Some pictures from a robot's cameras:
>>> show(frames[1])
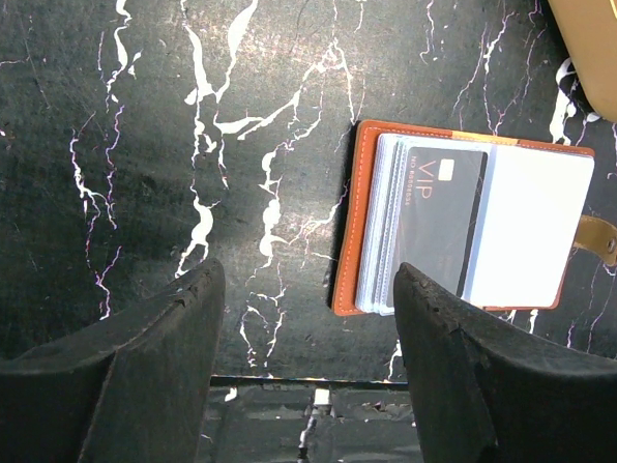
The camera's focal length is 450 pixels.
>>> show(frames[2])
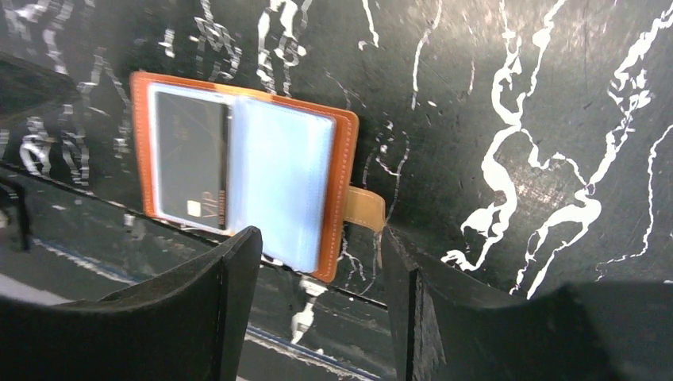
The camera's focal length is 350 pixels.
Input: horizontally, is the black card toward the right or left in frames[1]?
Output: Right
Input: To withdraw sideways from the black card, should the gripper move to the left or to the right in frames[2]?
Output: Right
